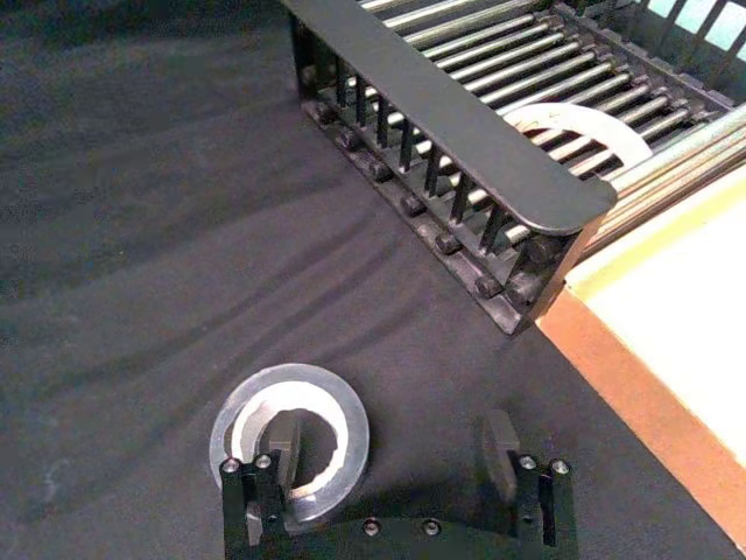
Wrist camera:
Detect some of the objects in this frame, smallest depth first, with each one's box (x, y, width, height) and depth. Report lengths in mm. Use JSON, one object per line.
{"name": "black dish rack", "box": [283, 0, 463, 334], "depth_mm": 186}
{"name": "white ring", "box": [504, 103, 149, 65], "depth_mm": 277}

